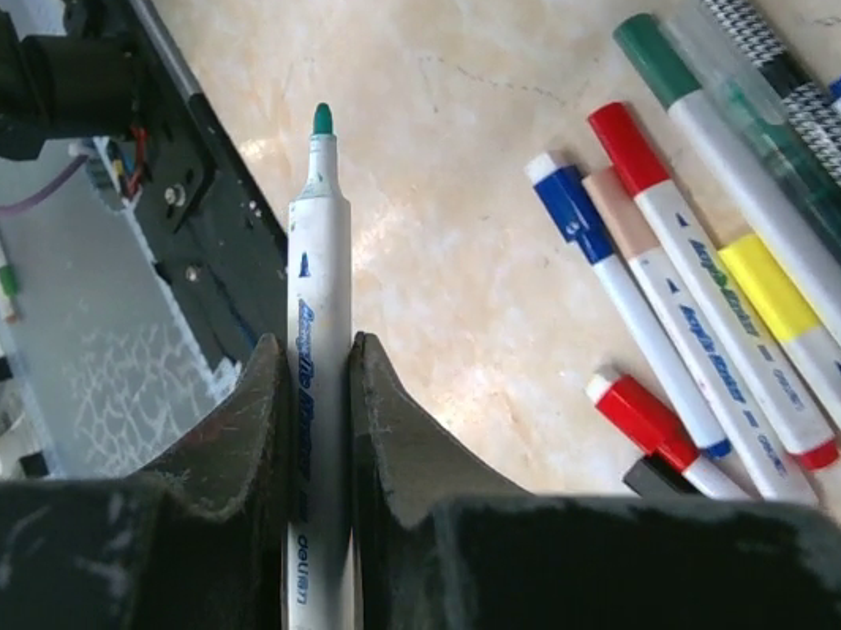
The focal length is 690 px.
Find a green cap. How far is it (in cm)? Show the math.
Position in the image: (650, 54)
Edges: (629, 20), (681, 97)
Size in the image = sqrt((681 - 629)**2 + (97 - 20)**2) = 93 px
Actual size ~ 2.9 cm
Depth = focal length * actual size / size in the image = 690 * 2.9 / 93 = 21.5 cm
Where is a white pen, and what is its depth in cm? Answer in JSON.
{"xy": [320, 589], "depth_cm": 11.2}
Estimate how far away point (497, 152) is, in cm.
25.9
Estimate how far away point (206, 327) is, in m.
0.43
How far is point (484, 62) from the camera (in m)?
0.26
